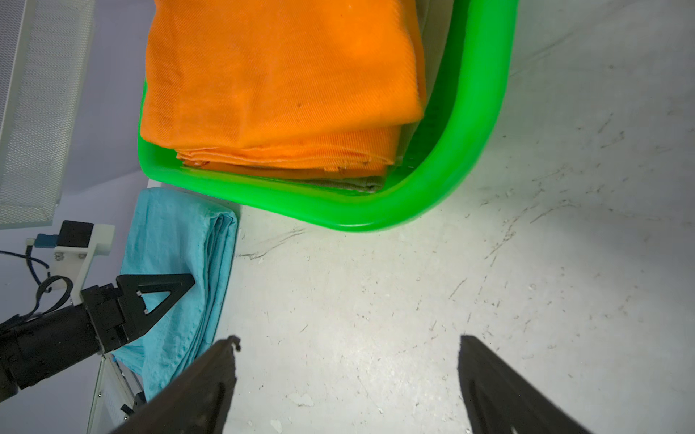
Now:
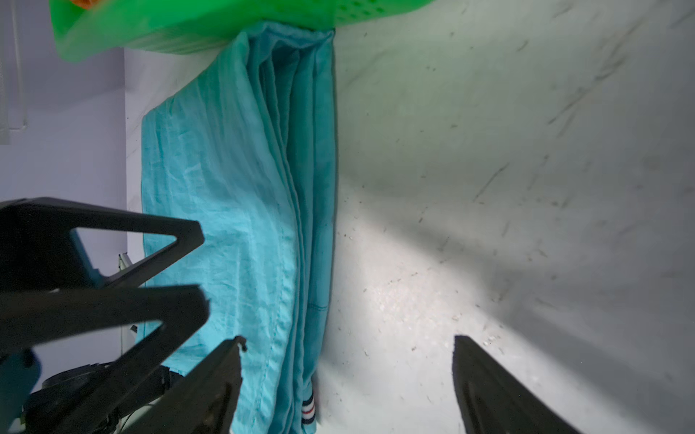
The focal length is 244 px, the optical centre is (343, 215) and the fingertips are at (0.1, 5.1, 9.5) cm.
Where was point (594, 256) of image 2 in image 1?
[516, 336]
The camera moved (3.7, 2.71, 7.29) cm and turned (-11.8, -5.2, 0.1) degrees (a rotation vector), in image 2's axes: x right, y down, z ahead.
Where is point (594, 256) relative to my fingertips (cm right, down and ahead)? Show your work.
Match in image 1: (516, 336)
Lens distortion: small
Corrected for the turn = (516, 336) rotated by (11.8, 5.2, -0.1) degrees = (536, 284)
Shift in x = 536 - 594 = -58 px
Pixels from centre = 536 - 343 = 193 px
Depth = (focal length · move right - pixels from centre · move ahead) / shift = (244 · 3.7 - 193 · 7.29) / (-58) = (902.8 - 1406.97) / (-58) = -504.17 / (-58) = 8.7 cm
Right of the camera = (x - centre x) · depth / focal length = (594 - 343) · 8.7 / 244 = 8.9 cm
Down from the camera = (y - centre y) · depth / focal length = (256 - 215) · 8.7 / 244 = 1.5 cm
From the fingertips = (right, down, depth) - fingertips = (8.9, 1.5, 8.7) - (0.1, 5.1, 9.5) = (8.8, -3.6, -0.8) cm
Would closing now pinch that exact spot? no
